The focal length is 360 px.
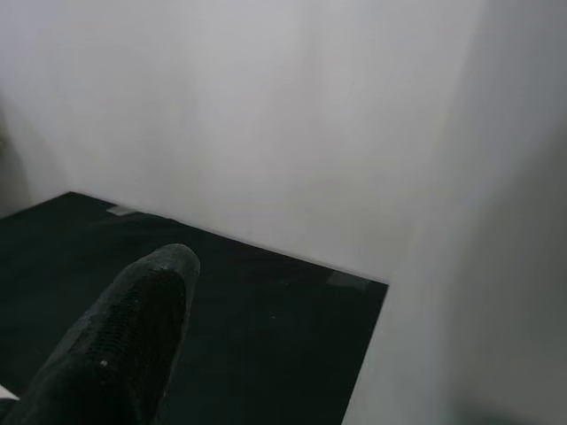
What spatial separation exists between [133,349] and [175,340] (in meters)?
0.017

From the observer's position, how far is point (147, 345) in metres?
0.067

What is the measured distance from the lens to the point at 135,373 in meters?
0.062

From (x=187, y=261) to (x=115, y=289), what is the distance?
19 millimetres

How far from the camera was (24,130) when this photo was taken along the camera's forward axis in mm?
881

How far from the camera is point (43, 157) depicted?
2.922 feet

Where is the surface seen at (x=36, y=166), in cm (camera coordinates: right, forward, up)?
(-62.9, 92.7, 11.4)

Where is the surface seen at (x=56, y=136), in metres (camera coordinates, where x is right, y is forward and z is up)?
(-0.518, 0.829, 0.171)

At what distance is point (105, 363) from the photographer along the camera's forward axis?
6.1cm

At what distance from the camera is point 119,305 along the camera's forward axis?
0.070m

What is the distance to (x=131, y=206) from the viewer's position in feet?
2.678

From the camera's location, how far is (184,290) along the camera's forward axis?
0.086m

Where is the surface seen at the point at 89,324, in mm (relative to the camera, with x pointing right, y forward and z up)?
(-37, 68, -22)

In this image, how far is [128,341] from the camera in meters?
0.064
